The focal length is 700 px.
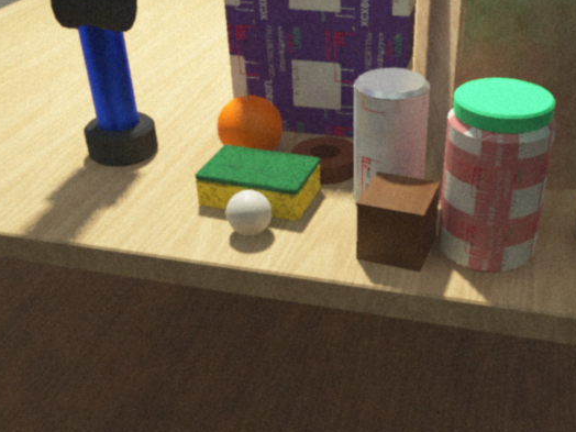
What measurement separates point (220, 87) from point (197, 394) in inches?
26.66

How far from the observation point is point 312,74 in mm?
757

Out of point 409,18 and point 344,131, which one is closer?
point 409,18

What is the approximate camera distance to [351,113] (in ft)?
2.520

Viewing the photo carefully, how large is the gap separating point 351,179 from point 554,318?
0.259 meters

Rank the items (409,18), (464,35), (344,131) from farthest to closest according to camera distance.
1. (344,131)
2. (409,18)
3. (464,35)

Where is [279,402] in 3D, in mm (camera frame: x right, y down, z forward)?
(-15, 354, 1329)

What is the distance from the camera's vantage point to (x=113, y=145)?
73.1cm

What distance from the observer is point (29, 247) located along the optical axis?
649mm

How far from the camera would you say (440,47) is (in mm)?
673

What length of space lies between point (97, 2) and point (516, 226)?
427 mm

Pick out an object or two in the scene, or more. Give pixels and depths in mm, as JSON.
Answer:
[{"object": "can", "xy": [389, 125], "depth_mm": 589}, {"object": "block", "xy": [397, 221], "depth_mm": 551}, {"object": "jar", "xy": [495, 173], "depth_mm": 507}]

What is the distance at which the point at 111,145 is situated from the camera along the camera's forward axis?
2.397ft

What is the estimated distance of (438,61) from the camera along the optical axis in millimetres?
687

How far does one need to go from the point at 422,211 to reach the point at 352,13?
265 mm

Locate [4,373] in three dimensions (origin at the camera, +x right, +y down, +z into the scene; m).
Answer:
(-0.560, 0.313, 1.443)

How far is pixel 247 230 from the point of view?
1.992 feet
